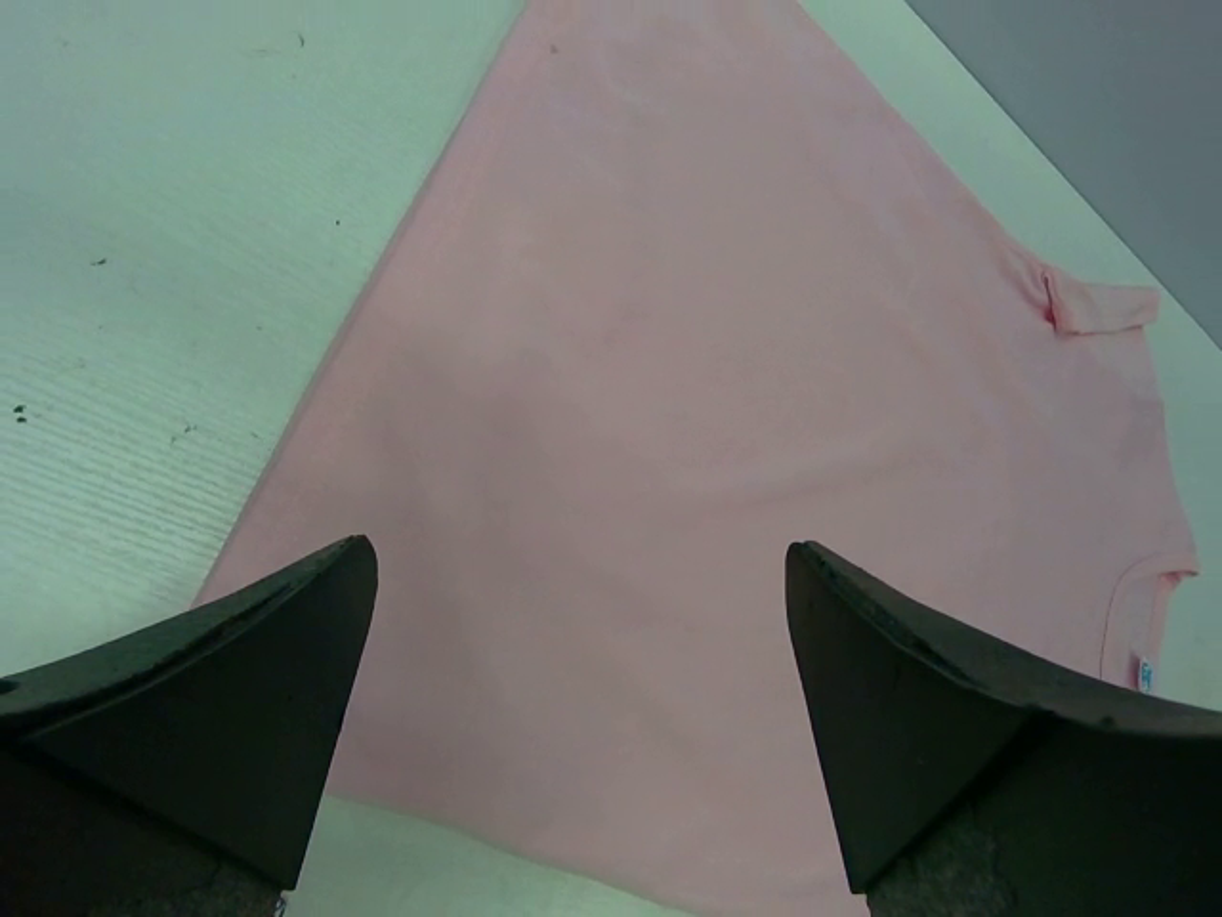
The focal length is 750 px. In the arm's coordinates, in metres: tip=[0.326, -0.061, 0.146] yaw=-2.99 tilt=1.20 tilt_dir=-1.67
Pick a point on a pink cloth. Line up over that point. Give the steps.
Pink cloth: at (690, 319)
Spot straight below the gripper: (391, 591)
Offset right in the picture ≈ 0.126 m
Offset up in the picture ≈ 0.129 m
Picture right, in the arm's axes = (cos(yaw), sin(yaw)) = (cos(-2.99), sin(-2.99)) = (-0.989, -0.151)
Picture up, in the arm's axes = (-sin(yaw), cos(yaw)) = (0.151, -0.989)
Move = offset right × picture right + offset up × picture up = 0.126 × (-0.989, -0.151) + 0.129 × (0.151, -0.989) = (-0.105, -0.147) m
New position = tip + move = (0.326, -0.061) + (-0.105, -0.147) = (0.221, -0.208) m
Distance to move = √((-0.105)² + (-0.147)²) = 0.181 m
Already lined up (within 0.02 m)? 0.181 ≥ 0.02, so no
